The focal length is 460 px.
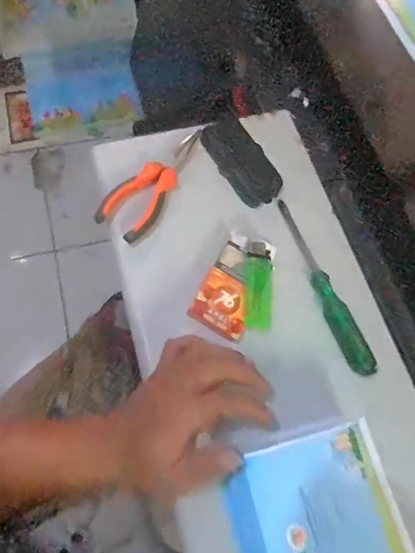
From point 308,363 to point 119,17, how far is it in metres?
1.082

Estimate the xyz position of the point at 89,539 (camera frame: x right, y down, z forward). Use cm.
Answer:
(-11.6, 24.8, 48.7)

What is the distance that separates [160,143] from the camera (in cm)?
51.5

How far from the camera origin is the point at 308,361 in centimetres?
48.9

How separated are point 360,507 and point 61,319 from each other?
0.803m

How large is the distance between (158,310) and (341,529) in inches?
8.82

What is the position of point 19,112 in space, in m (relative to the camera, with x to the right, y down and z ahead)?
(-0.542, -0.469, 1.217)

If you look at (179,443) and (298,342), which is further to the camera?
(298,342)

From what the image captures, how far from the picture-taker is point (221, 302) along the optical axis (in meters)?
0.461

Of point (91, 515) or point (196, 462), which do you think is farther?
point (91, 515)

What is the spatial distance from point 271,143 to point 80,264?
2.282ft

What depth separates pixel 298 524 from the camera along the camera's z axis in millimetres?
381

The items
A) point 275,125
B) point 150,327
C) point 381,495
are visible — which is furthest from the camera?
point 275,125

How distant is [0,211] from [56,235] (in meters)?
0.178

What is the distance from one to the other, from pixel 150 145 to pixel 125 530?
1.301 ft

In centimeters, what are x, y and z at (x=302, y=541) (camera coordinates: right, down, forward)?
(6.4, 18.2, 37.9)

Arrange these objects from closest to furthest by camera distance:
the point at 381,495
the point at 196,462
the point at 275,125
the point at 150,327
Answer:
the point at 196,462 < the point at 381,495 < the point at 150,327 < the point at 275,125

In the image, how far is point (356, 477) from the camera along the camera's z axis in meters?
0.407

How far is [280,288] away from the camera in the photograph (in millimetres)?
502

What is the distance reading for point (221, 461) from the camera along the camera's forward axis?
370 millimetres

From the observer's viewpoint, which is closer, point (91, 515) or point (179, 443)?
point (179, 443)

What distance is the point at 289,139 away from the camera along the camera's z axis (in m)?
0.536

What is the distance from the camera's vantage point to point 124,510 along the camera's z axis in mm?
504
